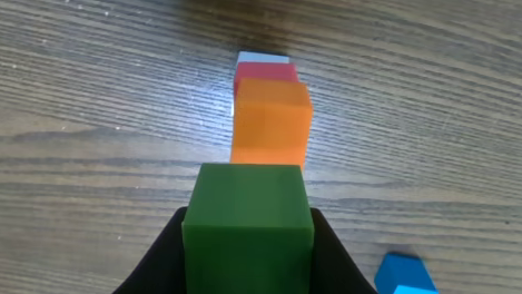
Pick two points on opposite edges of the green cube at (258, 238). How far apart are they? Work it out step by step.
Physical span ≈ 2.7 cm
Edges: (183, 238), (313, 238)
Span in pixels = 313 − 183 = 130 px
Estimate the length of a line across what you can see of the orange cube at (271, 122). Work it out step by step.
Physical span ≈ 2.6 cm
Edges: (233, 119), (310, 125)
Span in pixels = √((310 − 233)² + (125 − 119)²) = 77 px
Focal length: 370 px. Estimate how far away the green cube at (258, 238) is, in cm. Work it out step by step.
Depth = focal length × physical span ÷ span in pixels = 370 × 2.7 ÷ 130 = 7.7 cm
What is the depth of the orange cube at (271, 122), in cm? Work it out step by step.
Depth = focal length × physical span ÷ span in pixels = 370 × 2.6 ÷ 77 = 12.5 cm
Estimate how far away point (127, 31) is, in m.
0.190
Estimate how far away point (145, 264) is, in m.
0.072
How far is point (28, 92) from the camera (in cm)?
20.6
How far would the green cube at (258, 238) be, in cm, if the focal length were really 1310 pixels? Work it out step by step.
Depth = focal length × physical span ÷ span in pixels = 1310 × 2.7 ÷ 130 = 27.2 cm
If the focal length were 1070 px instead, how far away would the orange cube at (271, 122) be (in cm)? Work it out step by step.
Depth = focal length × physical span ÷ span in pixels = 1070 × 2.6 ÷ 77 = 36.1 cm
